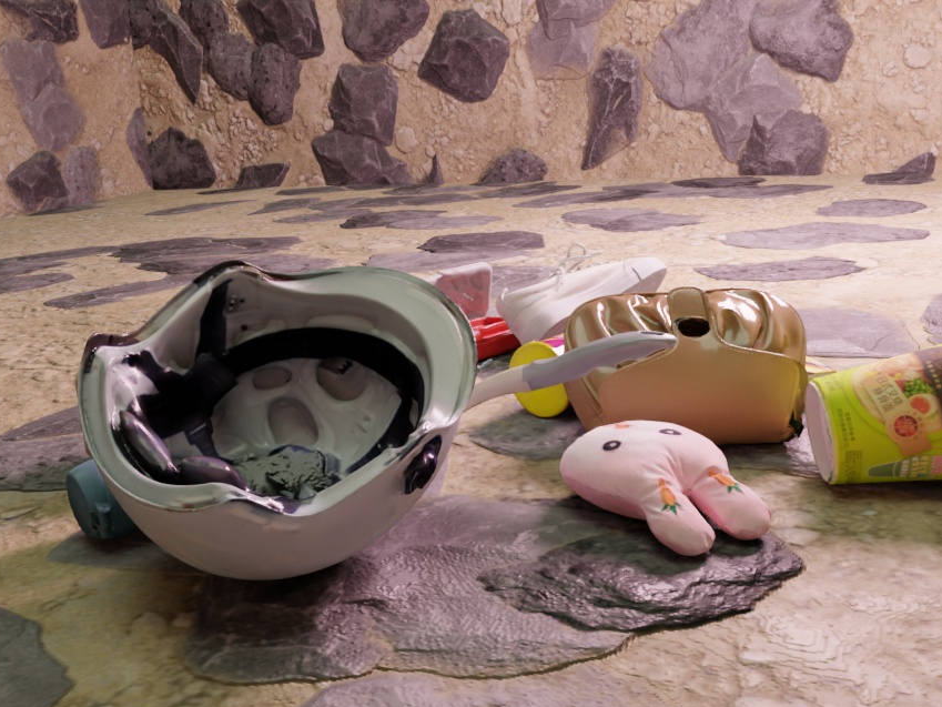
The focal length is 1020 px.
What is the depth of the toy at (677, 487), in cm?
72.6
